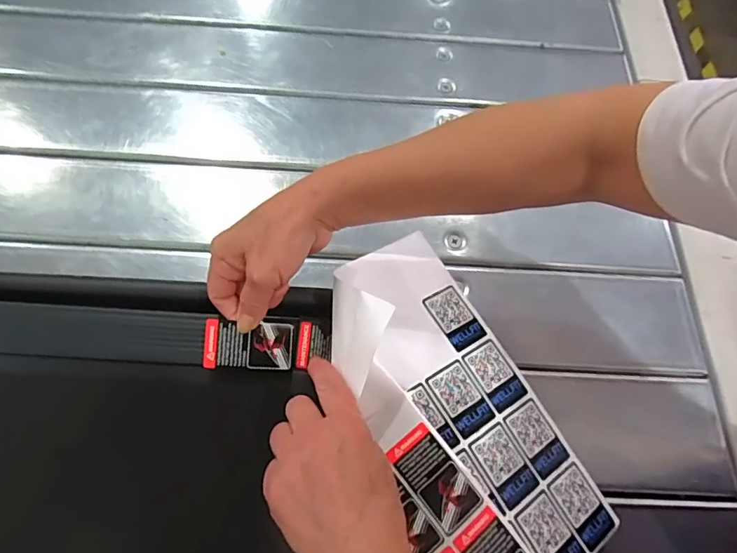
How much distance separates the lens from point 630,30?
0.645 meters

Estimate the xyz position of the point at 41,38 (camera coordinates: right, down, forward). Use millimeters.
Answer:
(-407, -295, 571)

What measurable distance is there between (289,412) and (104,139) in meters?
0.409

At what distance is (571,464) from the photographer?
37.3cm

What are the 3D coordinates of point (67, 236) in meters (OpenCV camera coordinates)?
(-0.297, -0.039, 0.459)

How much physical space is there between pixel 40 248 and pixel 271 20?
1.287ft

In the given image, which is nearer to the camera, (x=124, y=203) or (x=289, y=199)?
(x=289, y=199)

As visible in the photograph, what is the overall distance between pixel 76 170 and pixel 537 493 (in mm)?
508

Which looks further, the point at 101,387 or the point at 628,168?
the point at 101,387

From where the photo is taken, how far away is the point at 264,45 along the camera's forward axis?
22.28 inches

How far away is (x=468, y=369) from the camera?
1.234 feet

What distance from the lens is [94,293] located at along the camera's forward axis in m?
0.381

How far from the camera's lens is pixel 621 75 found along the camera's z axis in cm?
62.5

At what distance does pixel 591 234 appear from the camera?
514mm

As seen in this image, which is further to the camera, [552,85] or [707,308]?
[552,85]

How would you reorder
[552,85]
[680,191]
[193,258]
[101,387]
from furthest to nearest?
[552,85] > [193,258] > [101,387] > [680,191]

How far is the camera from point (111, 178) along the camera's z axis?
18.87 inches

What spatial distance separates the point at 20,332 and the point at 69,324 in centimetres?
3.7

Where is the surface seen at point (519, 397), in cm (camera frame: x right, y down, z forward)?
(11.5, 9.2, 38.0)

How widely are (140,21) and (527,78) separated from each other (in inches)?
18.93

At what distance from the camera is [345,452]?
0.281 metres

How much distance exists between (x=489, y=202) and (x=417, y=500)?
205 mm

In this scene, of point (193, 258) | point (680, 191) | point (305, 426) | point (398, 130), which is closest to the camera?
point (680, 191)
